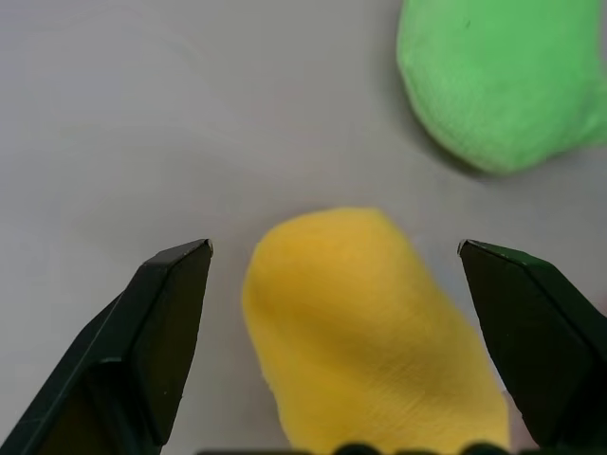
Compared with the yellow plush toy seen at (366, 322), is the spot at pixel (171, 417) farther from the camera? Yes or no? No.
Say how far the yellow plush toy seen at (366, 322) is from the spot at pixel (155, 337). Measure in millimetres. 57mm.
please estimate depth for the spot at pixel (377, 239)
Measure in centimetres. 11.5cm.
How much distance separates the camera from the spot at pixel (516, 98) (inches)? 5.2in.
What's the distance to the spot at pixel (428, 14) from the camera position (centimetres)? 14.6cm.
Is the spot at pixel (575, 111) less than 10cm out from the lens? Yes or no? No.
